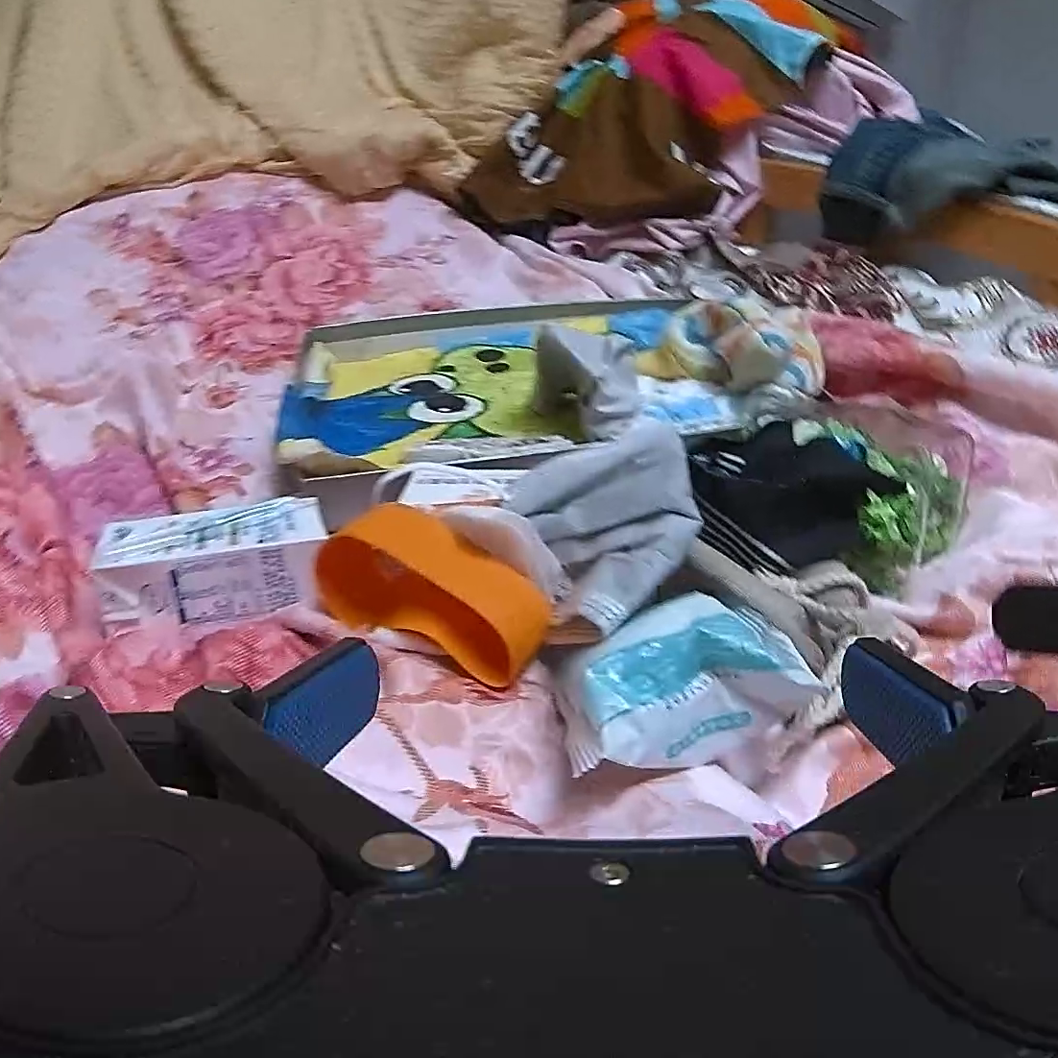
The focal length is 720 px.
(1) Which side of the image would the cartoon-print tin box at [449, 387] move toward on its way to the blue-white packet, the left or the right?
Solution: right
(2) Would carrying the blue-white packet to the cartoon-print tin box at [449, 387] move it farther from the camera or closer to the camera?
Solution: farther
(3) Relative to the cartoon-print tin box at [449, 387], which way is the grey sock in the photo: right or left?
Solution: right
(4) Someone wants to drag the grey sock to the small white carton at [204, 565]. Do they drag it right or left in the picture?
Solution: left
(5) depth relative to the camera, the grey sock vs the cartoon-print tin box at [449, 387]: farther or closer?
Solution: closer
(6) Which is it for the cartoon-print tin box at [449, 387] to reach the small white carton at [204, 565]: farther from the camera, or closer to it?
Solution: closer
